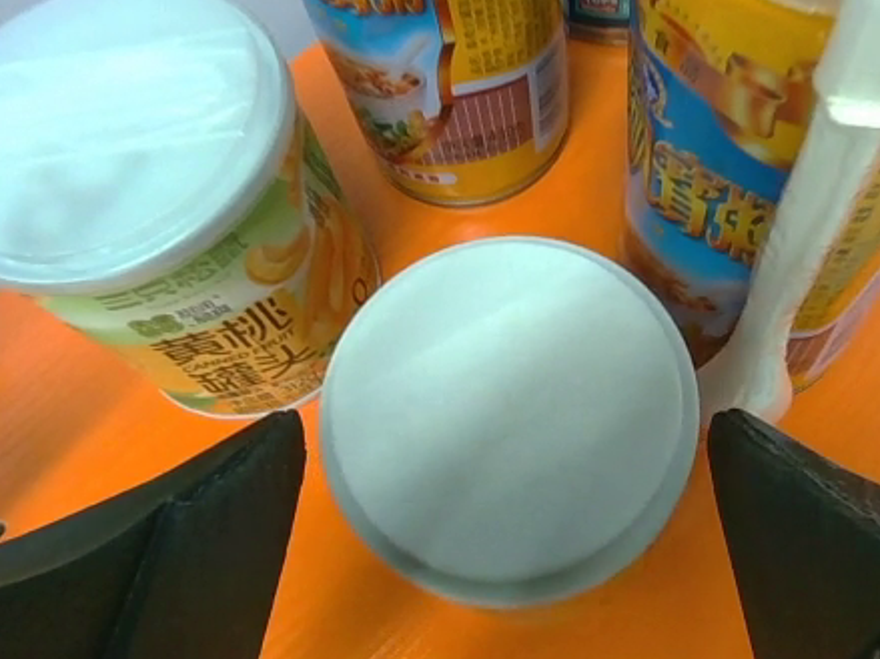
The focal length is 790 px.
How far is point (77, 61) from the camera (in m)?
0.16
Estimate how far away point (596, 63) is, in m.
0.26
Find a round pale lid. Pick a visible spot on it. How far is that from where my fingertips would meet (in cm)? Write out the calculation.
Where the fingertips would meet: pixel (506, 420), depth ~ 14.9 cm
Round pale lid: pixel (510, 401), depth ~ 13.2 cm
Forward = object depth - fingertip depth = 13.2 - 14.9 = -1.7 cm
Right of the fingertips ~ 0.1 cm
Down from the fingertips ~ -0.5 cm
Straight-line distance = sqrt(forward**2 + right**2 + down**2) = sqrt((-1.7)**2 + 0.1**2 + (-0.5)**2) = 1.8 cm
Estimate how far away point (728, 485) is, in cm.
13.5
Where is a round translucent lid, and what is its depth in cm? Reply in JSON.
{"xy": [99, 141], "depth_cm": 14.9}
